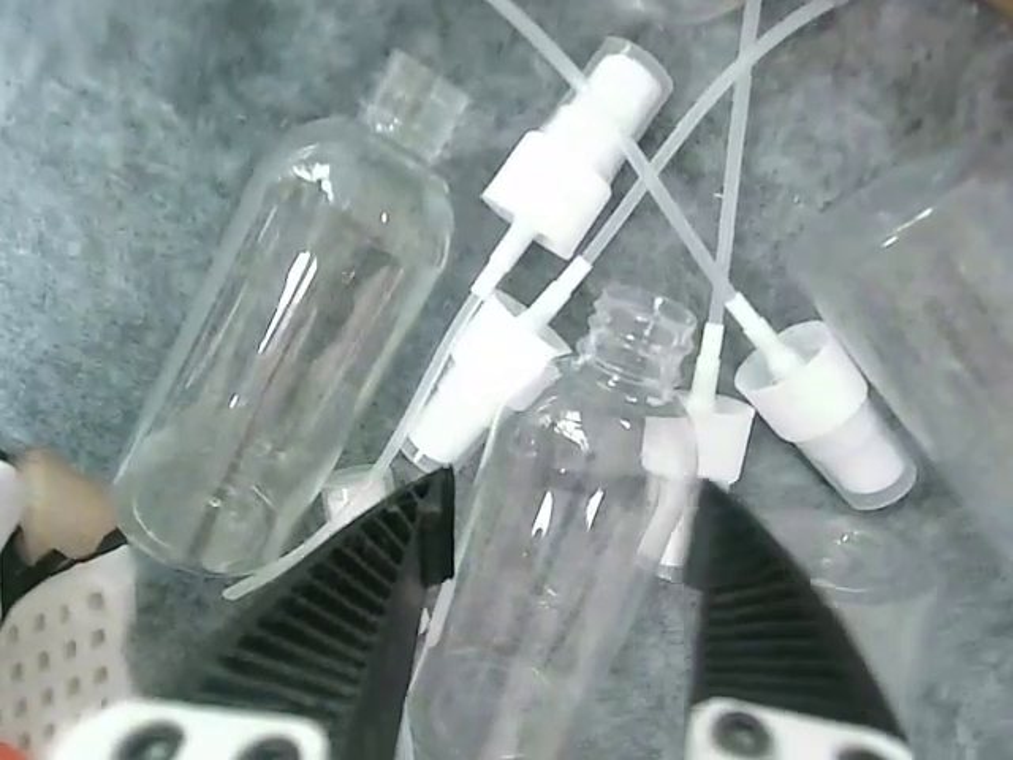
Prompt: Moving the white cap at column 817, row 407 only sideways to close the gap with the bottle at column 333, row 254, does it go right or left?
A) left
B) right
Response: A

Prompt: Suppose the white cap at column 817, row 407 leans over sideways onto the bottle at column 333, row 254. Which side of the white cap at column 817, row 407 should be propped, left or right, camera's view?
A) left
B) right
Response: A

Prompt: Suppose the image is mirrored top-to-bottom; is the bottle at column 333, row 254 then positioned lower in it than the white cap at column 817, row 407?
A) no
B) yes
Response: B

